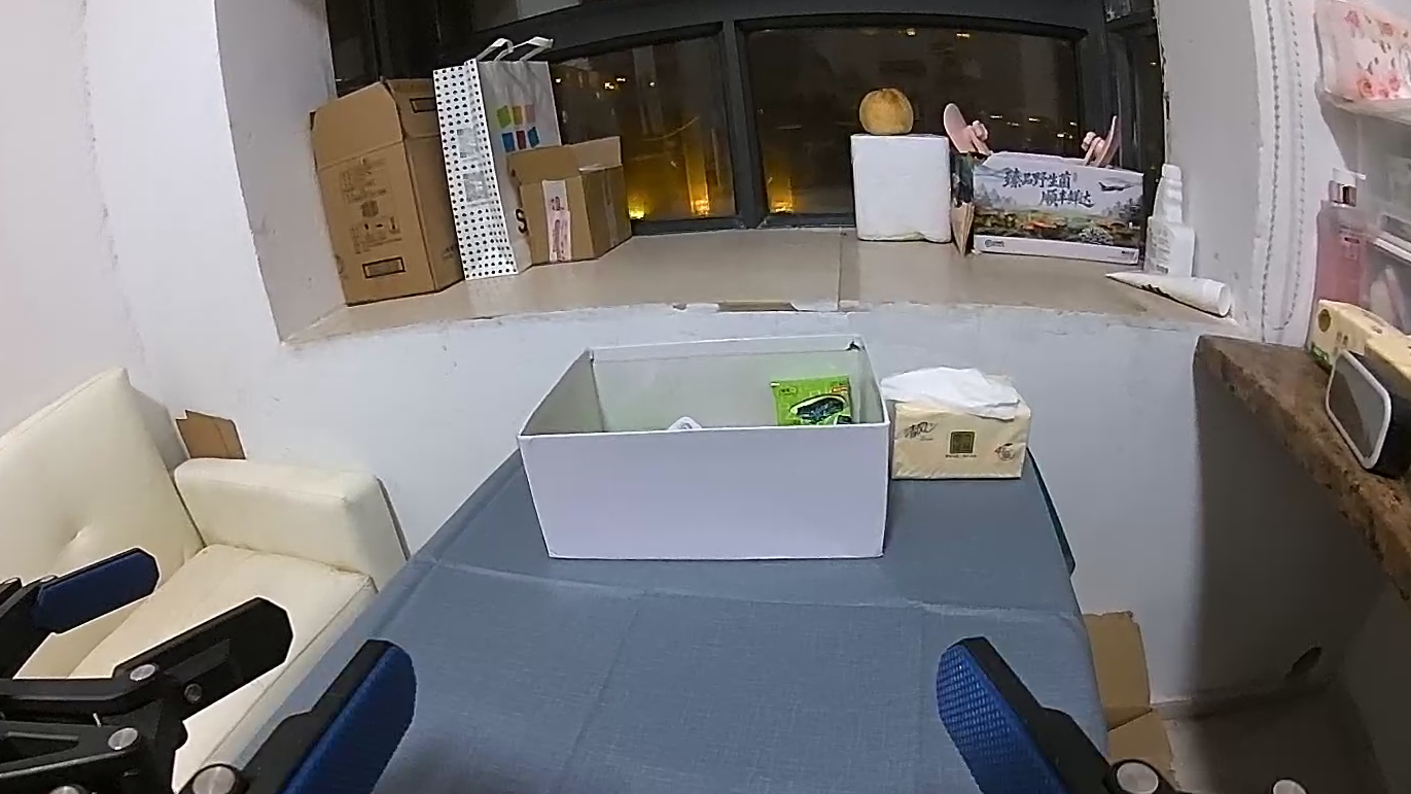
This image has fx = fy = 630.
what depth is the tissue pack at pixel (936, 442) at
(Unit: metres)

0.554 m

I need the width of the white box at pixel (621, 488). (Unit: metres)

0.281 m

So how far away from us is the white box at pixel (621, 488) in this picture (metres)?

0.495 m

